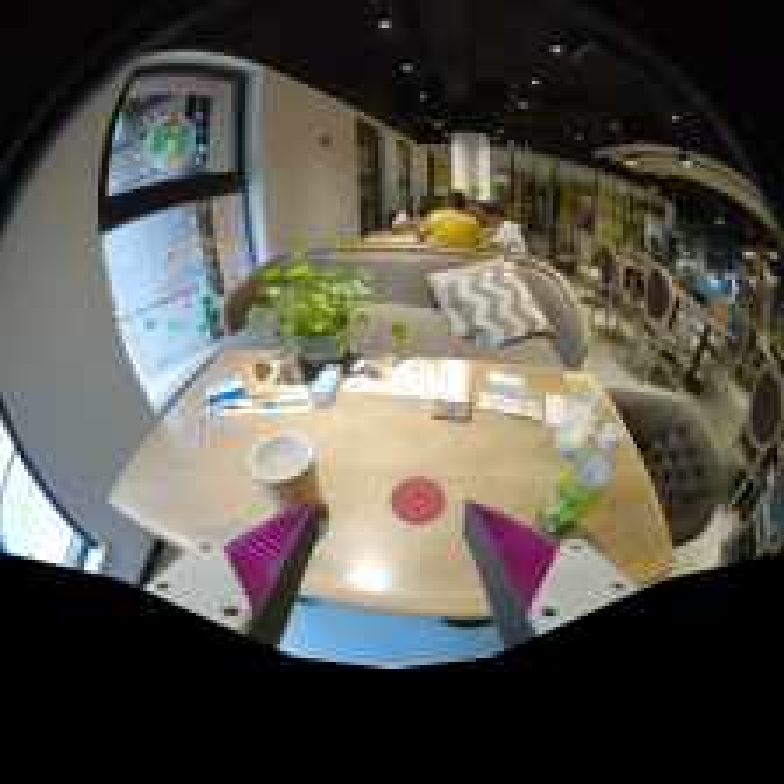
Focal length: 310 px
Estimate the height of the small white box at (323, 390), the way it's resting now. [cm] 3.9cm
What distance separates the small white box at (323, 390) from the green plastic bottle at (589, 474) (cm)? 53.1cm
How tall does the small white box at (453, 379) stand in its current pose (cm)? 5.2cm
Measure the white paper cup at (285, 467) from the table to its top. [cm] 12.9cm
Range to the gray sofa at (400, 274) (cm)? 160.0cm
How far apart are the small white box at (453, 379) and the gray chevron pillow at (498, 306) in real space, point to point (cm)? 84.1cm
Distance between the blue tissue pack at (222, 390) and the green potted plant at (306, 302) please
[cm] 30.3cm
